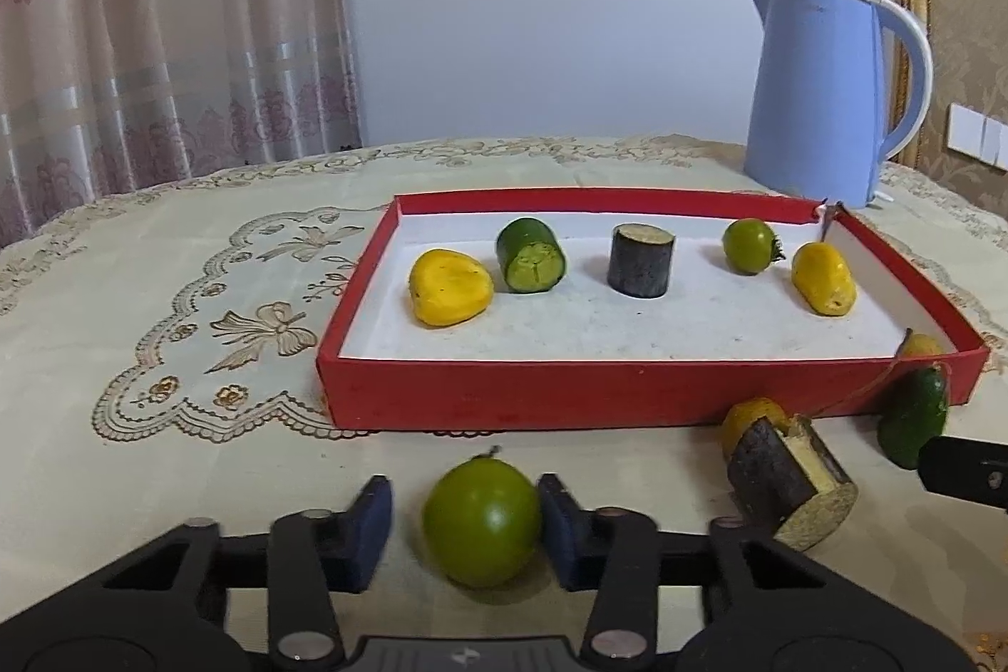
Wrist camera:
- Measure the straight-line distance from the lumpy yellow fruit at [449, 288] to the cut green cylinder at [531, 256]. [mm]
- roughly 46 mm
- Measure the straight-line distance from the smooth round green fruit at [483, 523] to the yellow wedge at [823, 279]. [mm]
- roughly 244 mm
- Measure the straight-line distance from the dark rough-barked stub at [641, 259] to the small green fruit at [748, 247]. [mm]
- roughly 83 mm
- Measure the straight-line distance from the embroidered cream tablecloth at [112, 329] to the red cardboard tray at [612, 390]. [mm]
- roughly 294 mm
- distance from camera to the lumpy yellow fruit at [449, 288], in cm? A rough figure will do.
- roughly 25 cm
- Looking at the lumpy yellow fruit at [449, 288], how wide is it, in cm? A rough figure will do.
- roughly 4 cm
